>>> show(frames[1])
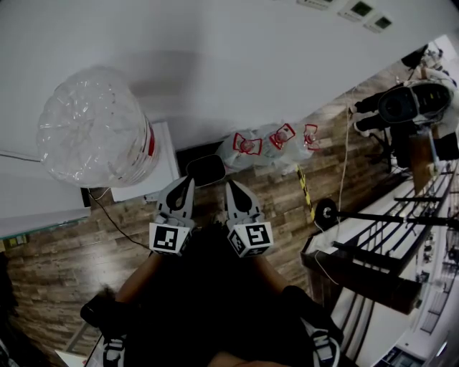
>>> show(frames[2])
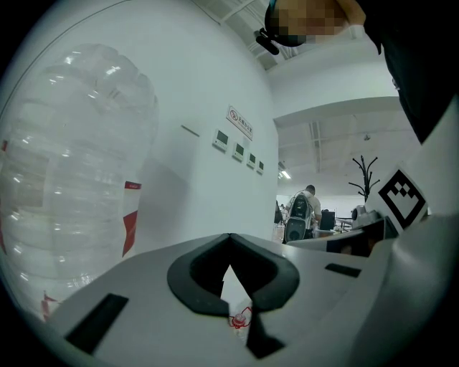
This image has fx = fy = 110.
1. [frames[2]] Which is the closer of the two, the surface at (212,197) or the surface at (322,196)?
The surface at (212,197).
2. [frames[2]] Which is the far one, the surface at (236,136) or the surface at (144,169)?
The surface at (236,136).
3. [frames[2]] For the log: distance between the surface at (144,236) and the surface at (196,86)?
64.2 cm.
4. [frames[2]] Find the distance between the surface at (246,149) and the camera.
65.9 cm.
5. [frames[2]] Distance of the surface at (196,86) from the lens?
40.0 cm.
